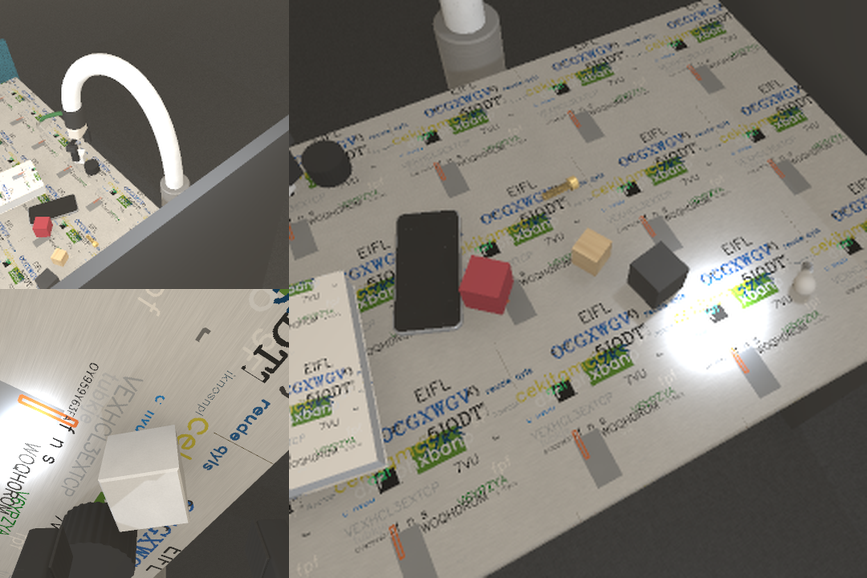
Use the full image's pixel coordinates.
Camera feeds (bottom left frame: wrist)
The vector from the spot at pixel [155, 328] to the cap at [99, 542] has a length of 11 cm.
Measured from the camera, the farther of the spot at pixel [120, 320] and the cap at [99, 542] is the cap at [99, 542].
The image puts the cube at [144, 479] at a depth of 12 cm.
The estimated depth of the spot at pixel [22, 326] from the camera is 12 cm.
